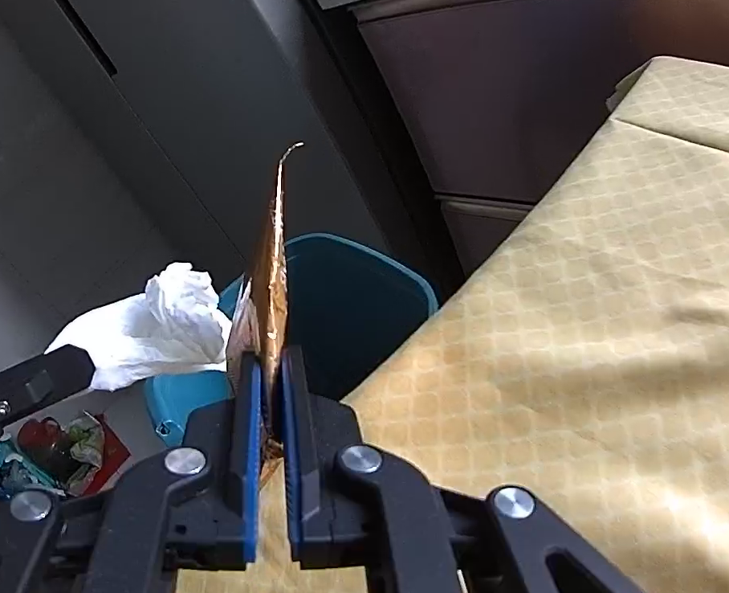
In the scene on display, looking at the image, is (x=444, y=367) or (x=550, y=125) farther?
(x=550, y=125)

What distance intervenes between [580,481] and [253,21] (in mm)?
591

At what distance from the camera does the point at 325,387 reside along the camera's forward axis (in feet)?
1.59

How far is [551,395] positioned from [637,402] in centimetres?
3.4

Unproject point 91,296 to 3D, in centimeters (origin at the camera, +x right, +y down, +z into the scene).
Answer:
(-82.1, 1.2, 133.4)

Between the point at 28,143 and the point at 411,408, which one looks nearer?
the point at 411,408

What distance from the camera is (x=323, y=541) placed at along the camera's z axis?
6.9 cm

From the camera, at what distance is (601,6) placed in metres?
0.38

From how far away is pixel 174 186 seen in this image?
108.8 centimetres

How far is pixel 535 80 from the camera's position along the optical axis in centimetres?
49.7

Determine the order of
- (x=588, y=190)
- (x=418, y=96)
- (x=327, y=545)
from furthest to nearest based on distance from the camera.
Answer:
(x=418, y=96)
(x=588, y=190)
(x=327, y=545)

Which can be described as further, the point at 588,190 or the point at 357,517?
the point at 588,190

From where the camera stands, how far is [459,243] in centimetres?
83.1

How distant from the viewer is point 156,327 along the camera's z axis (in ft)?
0.61

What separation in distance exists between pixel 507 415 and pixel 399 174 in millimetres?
609

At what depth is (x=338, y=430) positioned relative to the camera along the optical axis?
0.09 metres

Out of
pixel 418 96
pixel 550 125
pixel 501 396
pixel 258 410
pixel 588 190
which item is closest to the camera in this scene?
pixel 258 410

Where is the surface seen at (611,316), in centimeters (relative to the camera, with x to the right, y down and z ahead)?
(10.3, 1.0, 18.5)

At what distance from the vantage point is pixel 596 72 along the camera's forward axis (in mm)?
442

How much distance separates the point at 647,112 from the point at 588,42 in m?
0.23

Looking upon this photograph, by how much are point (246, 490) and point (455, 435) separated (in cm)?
12.1

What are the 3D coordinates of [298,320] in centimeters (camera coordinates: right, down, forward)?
(-5.9, 2.2, 44.2)

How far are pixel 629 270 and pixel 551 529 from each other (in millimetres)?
160
